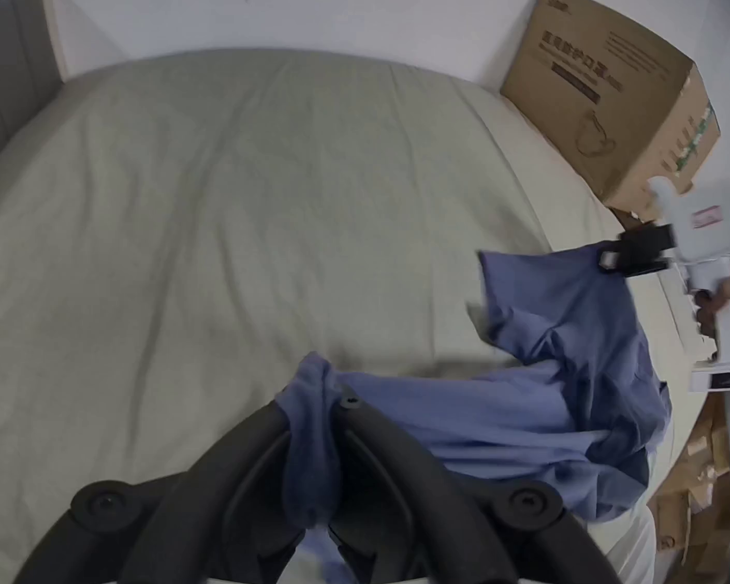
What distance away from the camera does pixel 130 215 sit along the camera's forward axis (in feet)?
0.837

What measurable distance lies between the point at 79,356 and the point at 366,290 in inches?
11.22

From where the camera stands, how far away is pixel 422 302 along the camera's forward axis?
0.980 feet

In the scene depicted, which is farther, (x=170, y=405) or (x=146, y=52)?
(x=146, y=52)

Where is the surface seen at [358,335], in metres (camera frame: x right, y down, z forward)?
(-0.006, 0.039, 0.264)

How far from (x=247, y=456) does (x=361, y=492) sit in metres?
0.035

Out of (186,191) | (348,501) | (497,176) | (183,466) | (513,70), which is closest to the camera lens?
(348,501)

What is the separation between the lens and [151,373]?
0.639 ft

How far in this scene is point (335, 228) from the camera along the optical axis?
0.318m

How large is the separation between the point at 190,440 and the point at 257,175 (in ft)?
0.997

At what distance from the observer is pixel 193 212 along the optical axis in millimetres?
280

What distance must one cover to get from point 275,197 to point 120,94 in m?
0.525

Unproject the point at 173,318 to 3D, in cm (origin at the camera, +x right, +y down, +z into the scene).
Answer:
(-16.7, 2.7, 22.2)

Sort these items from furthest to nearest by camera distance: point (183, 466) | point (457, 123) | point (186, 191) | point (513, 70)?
point (513, 70) > point (457, 123) > point (186, 191) > point (183, 466)

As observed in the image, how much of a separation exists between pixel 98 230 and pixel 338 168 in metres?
0.317

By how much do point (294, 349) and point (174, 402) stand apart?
0.364 ft

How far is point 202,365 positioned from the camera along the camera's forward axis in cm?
21.3

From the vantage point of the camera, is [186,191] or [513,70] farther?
[513,70]

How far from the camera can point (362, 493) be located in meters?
0.075

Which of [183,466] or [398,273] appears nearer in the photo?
[183,466]

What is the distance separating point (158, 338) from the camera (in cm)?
21.0

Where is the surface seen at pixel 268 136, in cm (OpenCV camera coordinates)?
(-13.7, -22.9, 37.7)

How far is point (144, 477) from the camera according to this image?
154mm
